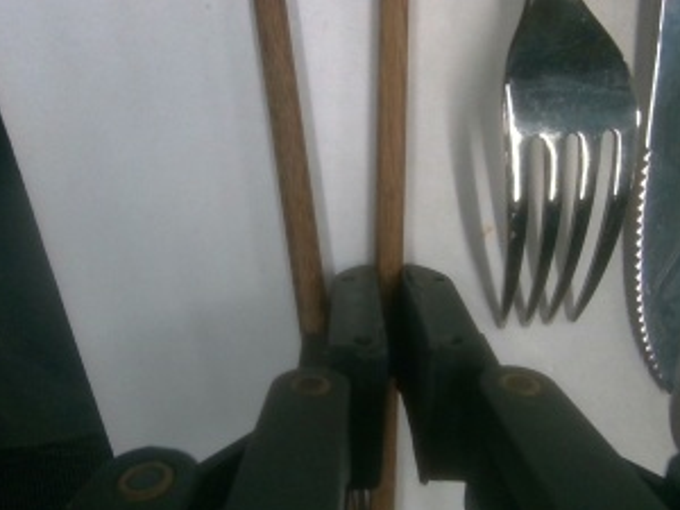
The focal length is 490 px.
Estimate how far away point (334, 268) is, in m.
0.106
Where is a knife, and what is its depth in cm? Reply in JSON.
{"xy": [663, 243], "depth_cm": 10.5}
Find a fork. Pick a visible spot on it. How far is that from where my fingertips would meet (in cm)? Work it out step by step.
Where the fingertips would meet: pixel (382, 307), depth ≈ 11.2 cm
Fork: pixel (570, 96), depth ≈ 8.6 cm
Forward = object depth - fingertip depth = 8.6 - 11.2 = -2.6 cm
Right of the fingertips ≈ 3.1 cm
Down from the fingertips ≈ -3.9 cm
Straight-line distance = √(forward² + right² + down²) = √((-2.6)² + 3.1² + (-3.9)²) = 5.6 cm
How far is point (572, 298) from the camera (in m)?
0.108
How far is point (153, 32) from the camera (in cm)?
9.5
